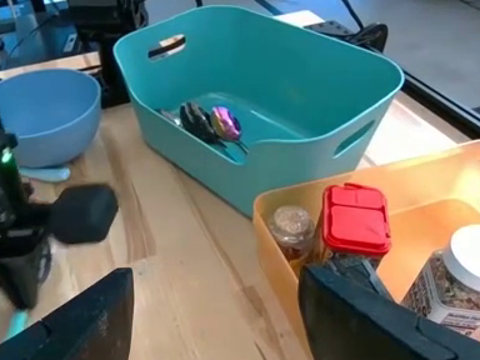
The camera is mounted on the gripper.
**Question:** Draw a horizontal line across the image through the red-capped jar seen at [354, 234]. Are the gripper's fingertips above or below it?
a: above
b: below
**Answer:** b

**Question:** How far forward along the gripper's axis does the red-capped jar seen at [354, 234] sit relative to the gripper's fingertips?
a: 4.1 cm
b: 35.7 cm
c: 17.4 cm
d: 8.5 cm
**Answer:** c

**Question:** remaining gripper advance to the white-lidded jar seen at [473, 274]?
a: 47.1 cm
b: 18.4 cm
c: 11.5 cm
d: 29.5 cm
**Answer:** c

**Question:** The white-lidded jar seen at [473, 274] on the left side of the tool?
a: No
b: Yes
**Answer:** a

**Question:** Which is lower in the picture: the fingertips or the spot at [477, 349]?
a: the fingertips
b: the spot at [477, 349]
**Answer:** b

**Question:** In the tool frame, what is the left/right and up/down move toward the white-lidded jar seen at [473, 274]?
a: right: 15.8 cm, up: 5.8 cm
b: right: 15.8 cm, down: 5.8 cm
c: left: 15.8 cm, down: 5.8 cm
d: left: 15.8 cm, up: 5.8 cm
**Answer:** b

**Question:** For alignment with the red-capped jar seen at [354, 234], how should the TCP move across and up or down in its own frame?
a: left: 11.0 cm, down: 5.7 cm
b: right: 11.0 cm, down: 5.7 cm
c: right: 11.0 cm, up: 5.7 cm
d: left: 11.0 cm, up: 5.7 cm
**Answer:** b

